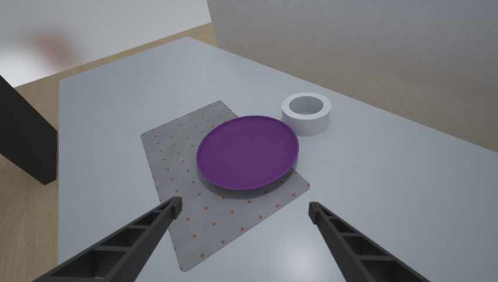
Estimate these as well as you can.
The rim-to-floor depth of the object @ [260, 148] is 1.9cm.
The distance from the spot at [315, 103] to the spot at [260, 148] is 17.9cm.
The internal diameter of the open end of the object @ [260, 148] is 20.6cm.
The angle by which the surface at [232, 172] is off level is 0 degrees.
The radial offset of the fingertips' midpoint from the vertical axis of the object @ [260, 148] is 22.2cm.
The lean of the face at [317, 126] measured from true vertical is 0 degrees.
